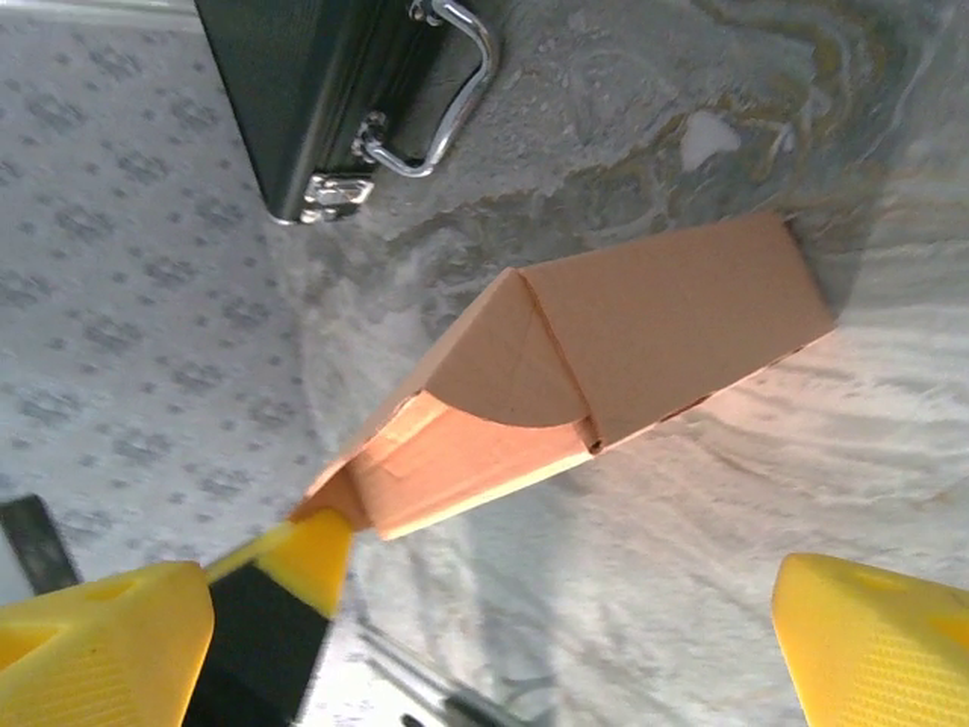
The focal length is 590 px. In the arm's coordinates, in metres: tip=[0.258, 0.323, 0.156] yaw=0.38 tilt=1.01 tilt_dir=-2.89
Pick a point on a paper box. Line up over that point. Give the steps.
Paper box: at (583, 349)
Where the gripper would land: (904, 398)
Gap right in the image ≈ -0.025 m
Gap up in the image ≈ 0.027 m
Image right, in the arm's axes = (cos(yaw), sin(yaw)) = (cos(0.38), sin(0.38)) = (0.929, 0.371)
Image up, in the arm's axes = (-sin(yaw), cos(yaw)) = (-0.371, 0.929)
Move = gap right · image right + gap up · image up = -0.025 · (0.929, 0.371) + 0.027 · (-0.371, 0.929) = (-0.033, 0.016) m
Goal = tip + move = (0.258, 0.323) + (-0.033, 0.016) = (0.225, 0.339) m
Distance to move = √((-0.033)² + 0.016²) = 0.037 m
Lined up before moving (within 0.02 m)? 0.037 ≥ 0.02, so no
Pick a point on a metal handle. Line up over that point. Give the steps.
Metal handle: at (470, 91)
Where the gripper would land: (904, 398)
Gap right in the image ≈ -0.193 m
Gap up in the image ≈ 0.096 m
Image right, in the arm's axes = (cos(yaw), sin(yaw)) = (cos(0.38), sin(0.38)) = (0.929, 0.371)
Image up, in the arm's axes = (-sin(yaw), cos(yaw)) = (-0.371, 0.929)
Move = gap right · image right + gap up · image up = -0.193 · (0.929, 0.371) + 0.096 · (-0.371, 0.929) = (-0.215, 0.018) m
Goal = tip + move = (0.258, 0.323) + (-0.215, 0.018) = (0.043, 0.341) m
Distance to move = √((-0.215)² + 0.018²) = 0.216 m
Lined up before moving (within 0.02 m)? 0.216 ≥ 0.02, so no
